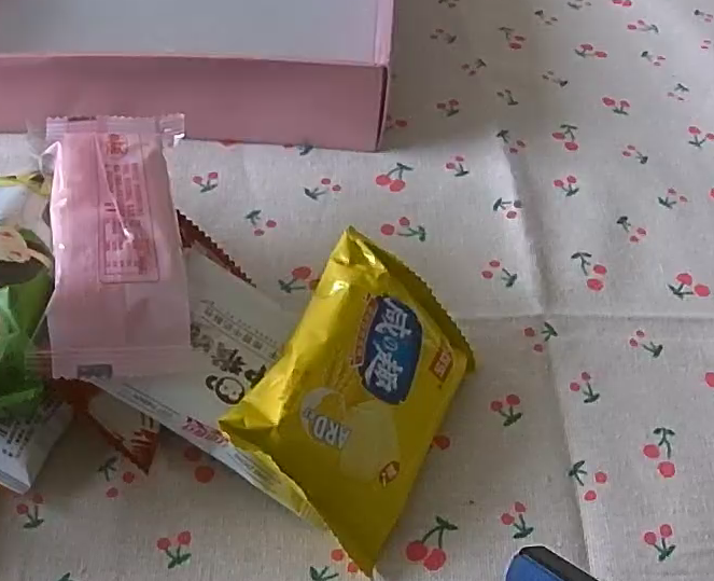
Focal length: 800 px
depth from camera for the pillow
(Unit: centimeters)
I can't answer that: there isn't a pillow in the photo.
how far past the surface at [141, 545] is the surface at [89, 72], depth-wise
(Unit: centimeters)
The surface at [89, 72] is farther by 8.5 cm.
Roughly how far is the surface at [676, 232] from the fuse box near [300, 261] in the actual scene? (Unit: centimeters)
I don't see the fuse box anywhere in the frame.
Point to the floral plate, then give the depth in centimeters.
No floral plate in view, so I can't say.
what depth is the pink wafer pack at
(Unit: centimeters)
It's about 21.8 cm away.
